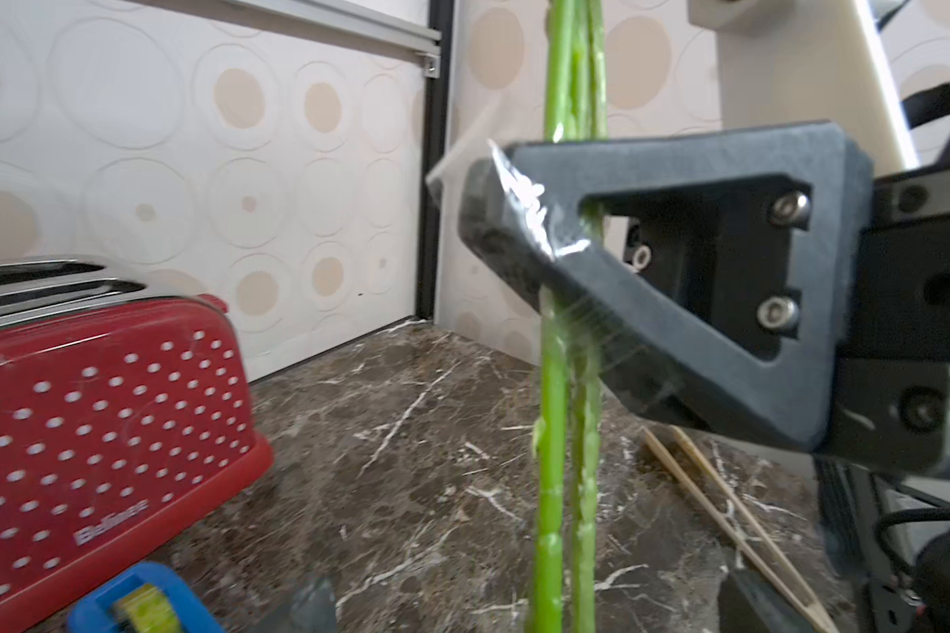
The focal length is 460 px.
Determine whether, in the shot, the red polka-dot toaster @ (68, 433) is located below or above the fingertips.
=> above
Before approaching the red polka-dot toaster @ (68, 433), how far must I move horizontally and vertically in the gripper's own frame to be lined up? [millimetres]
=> 301 millimetres to the left, 99 millimetres down
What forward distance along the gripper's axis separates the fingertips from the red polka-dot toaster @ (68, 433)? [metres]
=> 0.178 metres
